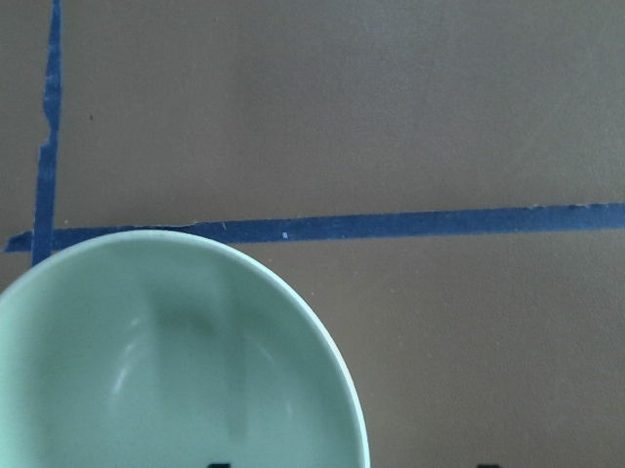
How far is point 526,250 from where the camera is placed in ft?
0.58

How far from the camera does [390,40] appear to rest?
19.8 cm

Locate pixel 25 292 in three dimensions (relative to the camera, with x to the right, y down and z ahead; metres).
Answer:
(-0.100, 0.021, 0.156)

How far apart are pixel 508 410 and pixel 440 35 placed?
0.512 feet

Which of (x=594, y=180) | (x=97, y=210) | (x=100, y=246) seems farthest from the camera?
(x=97, y=210)

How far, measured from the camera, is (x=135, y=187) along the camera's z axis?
20.5 cm

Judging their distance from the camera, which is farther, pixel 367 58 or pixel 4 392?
pixel 367 58

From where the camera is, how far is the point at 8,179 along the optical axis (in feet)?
0.70

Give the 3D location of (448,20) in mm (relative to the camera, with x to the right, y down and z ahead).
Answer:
(59, -92, 196)

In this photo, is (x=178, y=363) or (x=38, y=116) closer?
(x=178, y=363)

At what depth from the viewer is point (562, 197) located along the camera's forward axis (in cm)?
17.9

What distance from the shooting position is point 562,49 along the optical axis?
0.614 feet

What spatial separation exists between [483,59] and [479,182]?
0.176 feet

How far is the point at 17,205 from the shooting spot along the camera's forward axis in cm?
21.1

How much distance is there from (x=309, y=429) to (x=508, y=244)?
0.11 metres

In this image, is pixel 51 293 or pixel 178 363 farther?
pixel 178 363

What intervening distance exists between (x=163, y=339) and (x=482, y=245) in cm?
13.5

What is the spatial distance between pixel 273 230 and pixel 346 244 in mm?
31

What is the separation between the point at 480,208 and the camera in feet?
0.60

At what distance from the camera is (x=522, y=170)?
182 mm

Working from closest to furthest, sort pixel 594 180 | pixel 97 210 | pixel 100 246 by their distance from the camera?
pixel 100 246, pixel 594 180, pixel 97 210

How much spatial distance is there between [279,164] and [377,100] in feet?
0.17

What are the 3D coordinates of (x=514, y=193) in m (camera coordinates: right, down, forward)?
(0.081, -0.016, 0.182)
